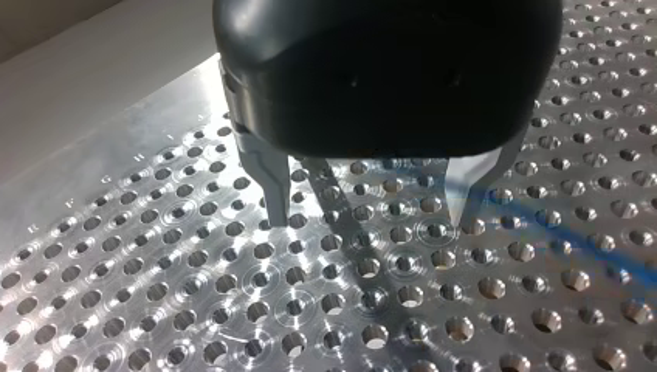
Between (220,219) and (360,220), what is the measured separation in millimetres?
64

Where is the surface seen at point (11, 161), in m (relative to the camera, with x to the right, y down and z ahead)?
(-1.007, -0.121, 1.474)

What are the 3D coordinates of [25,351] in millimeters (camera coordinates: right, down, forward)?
(-119, 58, 181)

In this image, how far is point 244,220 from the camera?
8.21 inches

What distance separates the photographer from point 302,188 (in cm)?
21.7

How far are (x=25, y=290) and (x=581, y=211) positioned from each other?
0.759ft

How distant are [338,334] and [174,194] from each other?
113mm

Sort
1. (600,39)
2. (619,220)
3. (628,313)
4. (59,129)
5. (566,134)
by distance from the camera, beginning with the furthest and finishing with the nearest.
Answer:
(59,129) → (600,39) → (566,134) → (619,220) → (628,313)

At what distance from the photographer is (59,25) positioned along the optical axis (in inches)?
82.43

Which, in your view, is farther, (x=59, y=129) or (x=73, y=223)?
(x=59, y=129)

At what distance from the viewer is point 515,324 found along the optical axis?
0.157 m

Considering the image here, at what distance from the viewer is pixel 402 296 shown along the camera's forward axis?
0.560 ft

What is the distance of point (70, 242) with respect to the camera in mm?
217

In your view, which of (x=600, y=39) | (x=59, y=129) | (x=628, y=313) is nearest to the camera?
(x=628, y=313)

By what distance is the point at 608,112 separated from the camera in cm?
21.7

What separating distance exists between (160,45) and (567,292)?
6.480 ft

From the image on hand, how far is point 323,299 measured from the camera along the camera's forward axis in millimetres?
175

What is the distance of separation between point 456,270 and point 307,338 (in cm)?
6.0

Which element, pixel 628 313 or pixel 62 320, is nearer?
pixel 628 313

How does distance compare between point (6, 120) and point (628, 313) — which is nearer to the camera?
point (628, 313)

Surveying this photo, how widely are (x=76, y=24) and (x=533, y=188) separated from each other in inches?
96.09

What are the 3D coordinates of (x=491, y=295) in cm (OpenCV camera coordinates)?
(5.6, 3.3, 16.6)

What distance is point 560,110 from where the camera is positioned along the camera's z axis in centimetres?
22.3
